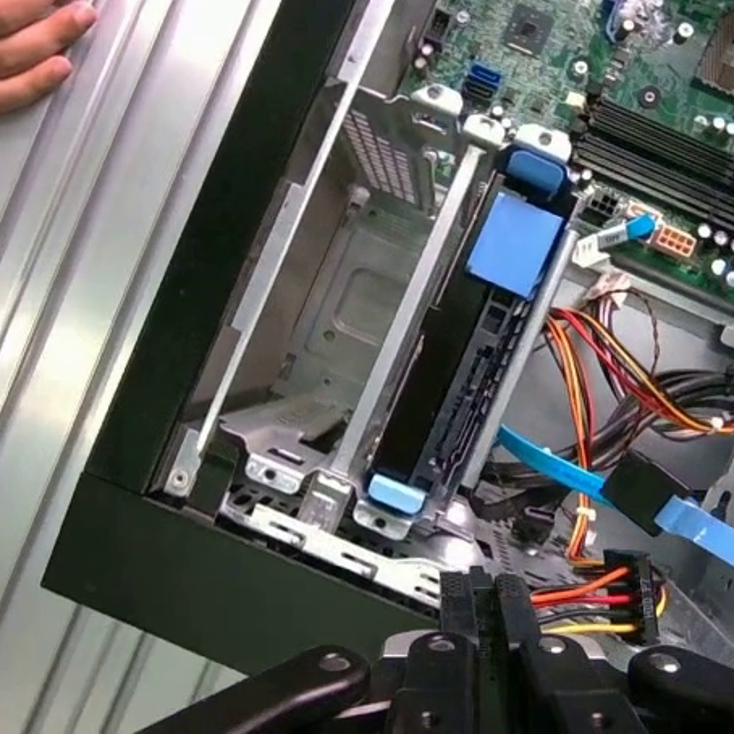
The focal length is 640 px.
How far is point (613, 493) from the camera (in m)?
0.15
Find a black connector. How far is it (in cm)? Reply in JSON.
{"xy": [626, 582], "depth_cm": 17.2}
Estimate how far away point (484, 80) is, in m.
0.32
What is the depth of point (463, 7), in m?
0.33
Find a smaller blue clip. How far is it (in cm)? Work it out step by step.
Location: (395, 490)
Endpoints: (369, 483), (422, 506)
Size in pixels = sqrt((422 - 369)^2 + (506 - 483)^2) = 58 px
Actual size ≈ 1.7 cm
Depth = focal length * actual size / size in pixels = 640 * 1.7 / 58 = 18.8 cm
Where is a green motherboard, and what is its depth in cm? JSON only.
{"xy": [691, 102], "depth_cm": 33.3}
